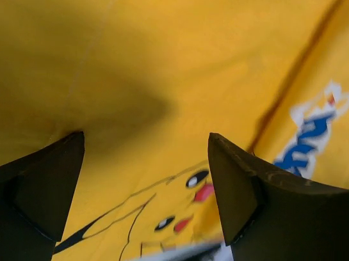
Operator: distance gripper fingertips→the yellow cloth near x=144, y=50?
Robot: 51 mm
